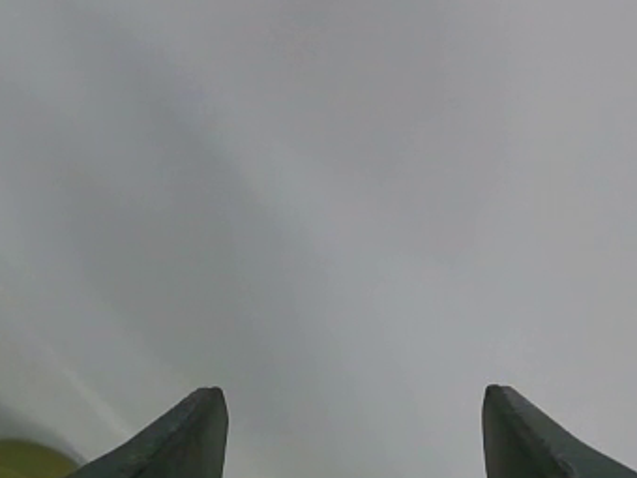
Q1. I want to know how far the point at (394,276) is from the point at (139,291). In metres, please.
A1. Approximately 0.106 m.

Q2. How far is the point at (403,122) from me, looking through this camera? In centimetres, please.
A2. Approximately 26.1 cm.

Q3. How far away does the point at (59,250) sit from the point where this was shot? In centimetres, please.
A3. Approximately 30.2 cm.

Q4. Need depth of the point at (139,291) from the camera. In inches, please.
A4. Approximately 11.8 in.

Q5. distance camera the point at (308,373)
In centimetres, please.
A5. Approximately 29.5 cm.

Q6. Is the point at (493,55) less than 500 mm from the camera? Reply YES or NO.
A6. YES.

